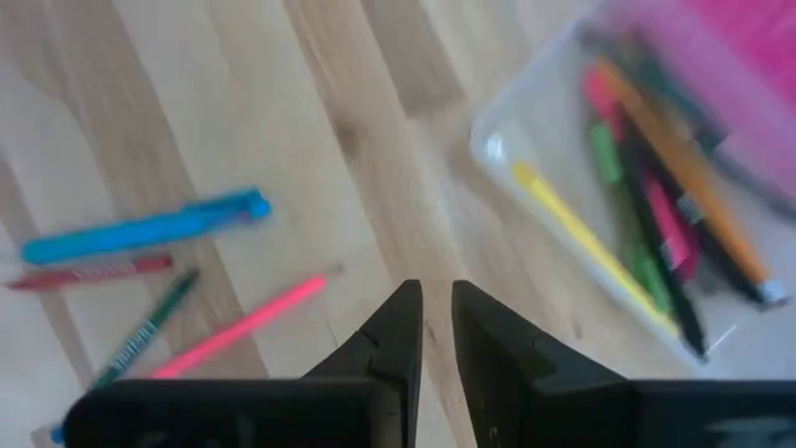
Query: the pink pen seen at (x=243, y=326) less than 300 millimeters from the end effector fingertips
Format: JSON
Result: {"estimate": true}
